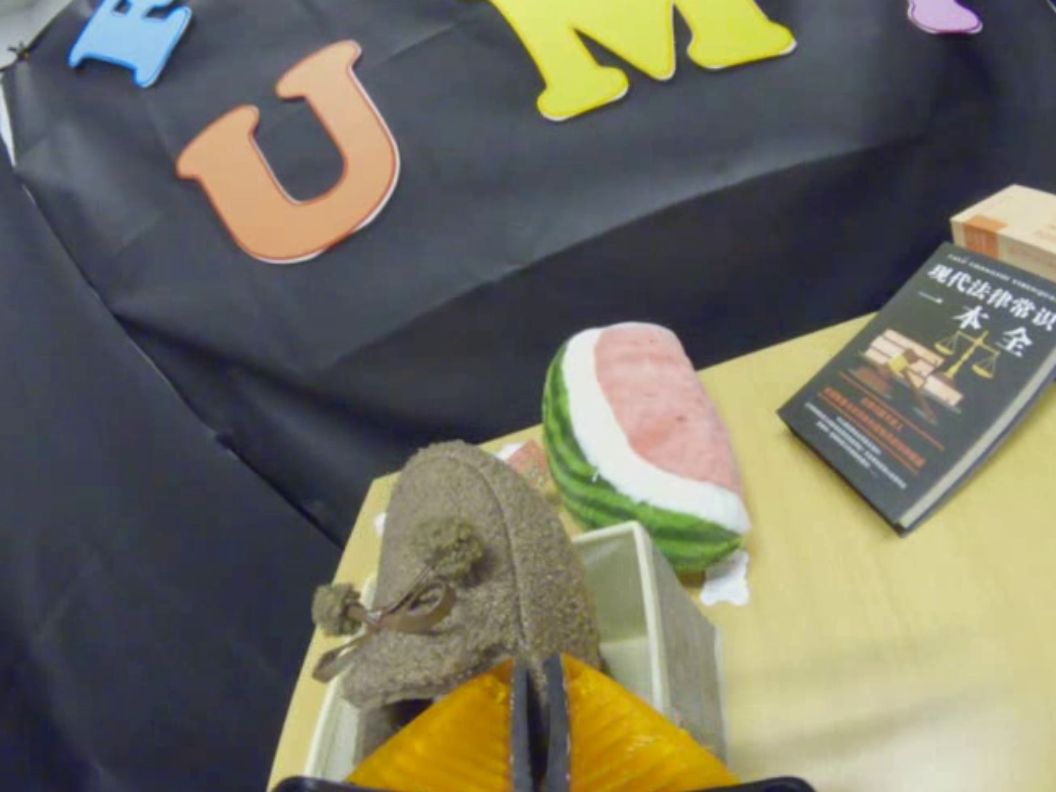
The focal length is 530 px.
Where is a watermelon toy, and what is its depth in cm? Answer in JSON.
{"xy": [635, 431], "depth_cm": 38.3}
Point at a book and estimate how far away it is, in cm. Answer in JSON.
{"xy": [910, 407], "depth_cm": 35.6}
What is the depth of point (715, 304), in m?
0.65
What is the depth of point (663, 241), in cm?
60.2
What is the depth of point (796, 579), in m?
0.36
